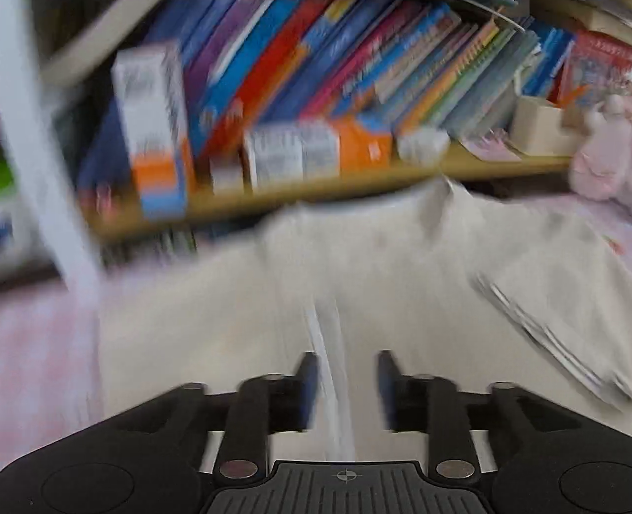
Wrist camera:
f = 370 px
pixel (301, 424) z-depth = 93 millimetres.
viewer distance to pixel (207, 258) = 329 millimetres.
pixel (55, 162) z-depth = 250 millimetres.
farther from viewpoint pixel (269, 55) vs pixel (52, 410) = Pixel (269, 55).
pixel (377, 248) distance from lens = 334 millimetres.
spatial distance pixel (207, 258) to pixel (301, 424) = 258 millimetres.
